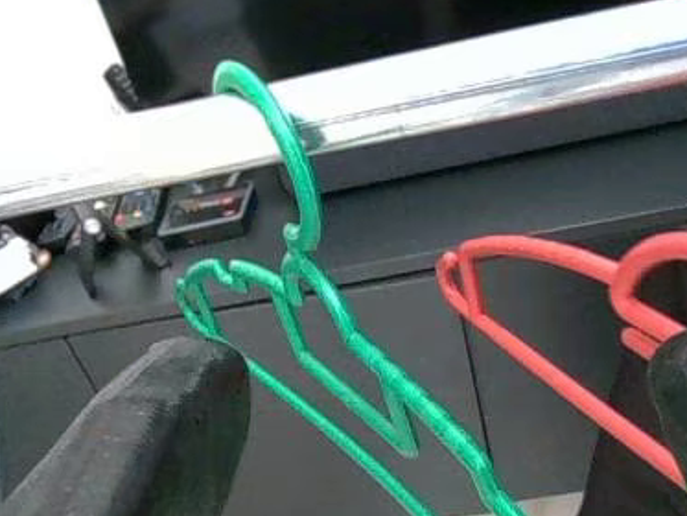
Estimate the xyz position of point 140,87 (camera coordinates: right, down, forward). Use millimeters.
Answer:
(-229, -192, 898)

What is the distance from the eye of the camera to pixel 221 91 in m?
0.20

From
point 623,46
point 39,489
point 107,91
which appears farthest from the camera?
point 107,91

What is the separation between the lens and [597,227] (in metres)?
0.64

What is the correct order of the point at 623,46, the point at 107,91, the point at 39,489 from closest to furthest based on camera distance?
the point at 39,489
the point at 623,46
the point at 107,91

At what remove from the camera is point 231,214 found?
806 mm

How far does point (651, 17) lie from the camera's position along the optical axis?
16.5 cm

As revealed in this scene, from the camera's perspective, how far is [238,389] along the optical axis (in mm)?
98

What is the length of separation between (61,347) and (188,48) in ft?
1.18

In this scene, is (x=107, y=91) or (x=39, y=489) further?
(x=107, y=91)

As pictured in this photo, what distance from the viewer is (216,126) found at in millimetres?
198

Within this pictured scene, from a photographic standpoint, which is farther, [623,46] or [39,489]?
[623,46]

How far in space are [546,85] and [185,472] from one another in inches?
5.38

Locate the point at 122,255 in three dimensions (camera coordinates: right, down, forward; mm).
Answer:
(-233, -1, 825)

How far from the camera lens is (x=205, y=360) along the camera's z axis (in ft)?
0.30

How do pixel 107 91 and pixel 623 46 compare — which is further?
pixel 107 91

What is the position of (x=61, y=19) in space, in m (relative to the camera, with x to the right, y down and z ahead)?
(-0.345, -0.292, 0.988)

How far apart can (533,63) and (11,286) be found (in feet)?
2.43

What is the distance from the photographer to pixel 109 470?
6.6cm

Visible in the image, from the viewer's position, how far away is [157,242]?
81.0 cm

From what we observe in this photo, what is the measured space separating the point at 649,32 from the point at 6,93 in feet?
3.35

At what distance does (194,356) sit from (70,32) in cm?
100.2
